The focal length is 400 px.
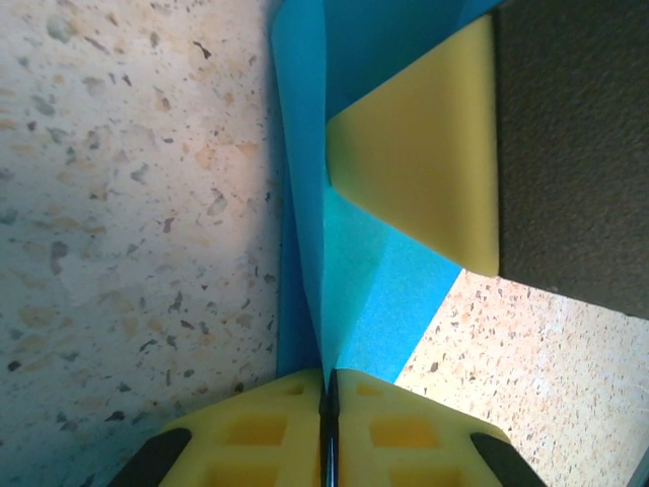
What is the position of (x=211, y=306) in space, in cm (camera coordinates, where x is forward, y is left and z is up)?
(7.7, 2.2, -1.2)

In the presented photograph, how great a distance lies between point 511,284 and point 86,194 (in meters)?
0.143

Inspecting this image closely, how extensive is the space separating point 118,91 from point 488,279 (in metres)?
0.125

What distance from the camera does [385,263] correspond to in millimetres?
104

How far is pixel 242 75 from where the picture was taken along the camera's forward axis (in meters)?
0.076

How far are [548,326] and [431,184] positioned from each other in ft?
0.491

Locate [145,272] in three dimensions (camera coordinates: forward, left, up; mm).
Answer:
(69, 31, -5)

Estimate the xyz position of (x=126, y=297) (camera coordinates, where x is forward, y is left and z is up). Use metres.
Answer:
(0.067, 0.034, -0.009)

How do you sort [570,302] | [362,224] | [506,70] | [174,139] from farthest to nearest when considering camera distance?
1. [570,302]
2. [362,224]
3. [174,139]
4. [506,70]

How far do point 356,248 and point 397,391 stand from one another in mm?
35

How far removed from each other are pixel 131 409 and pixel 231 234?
1.42 inches

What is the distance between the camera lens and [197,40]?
0.070m

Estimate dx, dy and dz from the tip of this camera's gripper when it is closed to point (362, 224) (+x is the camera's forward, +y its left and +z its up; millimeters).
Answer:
(4, -8, 39)

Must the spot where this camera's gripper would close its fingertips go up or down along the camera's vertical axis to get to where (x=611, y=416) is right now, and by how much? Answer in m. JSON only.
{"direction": "down", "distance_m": 0.077}

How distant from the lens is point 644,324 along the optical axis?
0.276 m

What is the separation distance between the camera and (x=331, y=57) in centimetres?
8.6

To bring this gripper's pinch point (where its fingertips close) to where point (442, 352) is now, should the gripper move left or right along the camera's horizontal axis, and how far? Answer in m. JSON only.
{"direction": "right", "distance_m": 0.037}

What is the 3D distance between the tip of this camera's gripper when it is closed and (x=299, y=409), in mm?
24

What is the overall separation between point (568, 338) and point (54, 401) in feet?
0.686

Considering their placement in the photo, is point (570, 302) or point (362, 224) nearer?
point (362, 224)

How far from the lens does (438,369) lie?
0.126 m

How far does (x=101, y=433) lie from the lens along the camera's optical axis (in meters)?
0.067

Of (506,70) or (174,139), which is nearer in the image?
(506,70)

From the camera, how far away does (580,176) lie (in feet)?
0.158

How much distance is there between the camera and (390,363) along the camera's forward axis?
0.362 feet

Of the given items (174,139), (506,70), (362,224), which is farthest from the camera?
(362,224)

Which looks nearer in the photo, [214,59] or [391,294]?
[214,59]
